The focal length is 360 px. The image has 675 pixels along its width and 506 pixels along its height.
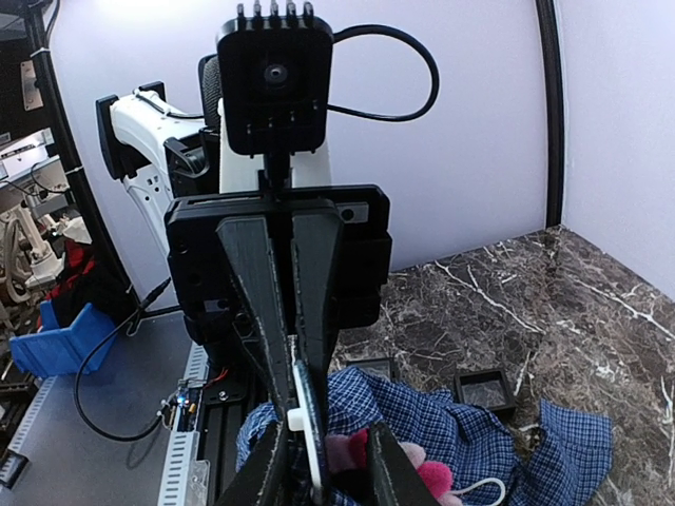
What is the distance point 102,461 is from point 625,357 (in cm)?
77.6

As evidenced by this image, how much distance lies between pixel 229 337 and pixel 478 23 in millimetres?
734

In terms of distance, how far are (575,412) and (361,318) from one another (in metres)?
0.36

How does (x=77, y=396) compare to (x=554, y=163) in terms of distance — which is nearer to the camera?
(x=77, y=396)

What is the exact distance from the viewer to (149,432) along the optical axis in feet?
1.46

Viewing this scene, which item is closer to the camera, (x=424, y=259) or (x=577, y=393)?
(x=577, y=393)

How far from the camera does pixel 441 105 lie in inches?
25.11

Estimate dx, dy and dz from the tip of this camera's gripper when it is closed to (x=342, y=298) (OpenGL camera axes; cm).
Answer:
(0.6, 3.1, -7.6)

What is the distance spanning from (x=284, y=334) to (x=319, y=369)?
0.01 m

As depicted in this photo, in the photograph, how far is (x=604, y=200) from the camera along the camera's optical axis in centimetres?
58.8

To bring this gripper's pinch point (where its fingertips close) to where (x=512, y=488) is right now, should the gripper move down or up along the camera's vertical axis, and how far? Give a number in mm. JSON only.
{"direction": "down", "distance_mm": 181}

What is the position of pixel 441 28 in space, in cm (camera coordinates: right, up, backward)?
(21.4, 42.8, -57.2)

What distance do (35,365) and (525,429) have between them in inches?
34.86

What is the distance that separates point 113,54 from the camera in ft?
1.67

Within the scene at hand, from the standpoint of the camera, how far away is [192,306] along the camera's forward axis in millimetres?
164

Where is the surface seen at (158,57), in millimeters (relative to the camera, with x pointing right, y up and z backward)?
(-301, 350, -528)

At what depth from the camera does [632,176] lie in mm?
497

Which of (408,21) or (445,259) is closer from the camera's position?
(408,21)

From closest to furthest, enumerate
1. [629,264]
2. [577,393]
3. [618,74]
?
1. [577,393]
2. [618,74]
3. [629,264]

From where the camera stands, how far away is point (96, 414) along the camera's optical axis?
1.599ft

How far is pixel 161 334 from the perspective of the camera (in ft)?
2.20

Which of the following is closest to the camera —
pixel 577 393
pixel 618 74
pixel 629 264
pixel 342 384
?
pixel 342 384

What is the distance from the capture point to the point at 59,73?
0.50 m

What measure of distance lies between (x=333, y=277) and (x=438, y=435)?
0.27 m

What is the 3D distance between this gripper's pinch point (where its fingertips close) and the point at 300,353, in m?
0.03

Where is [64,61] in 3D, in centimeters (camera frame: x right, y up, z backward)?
(-50.2, 36.7, -49.3)

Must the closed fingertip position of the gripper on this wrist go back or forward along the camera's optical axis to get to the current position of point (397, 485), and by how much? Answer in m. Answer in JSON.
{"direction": "back", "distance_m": 0.031}
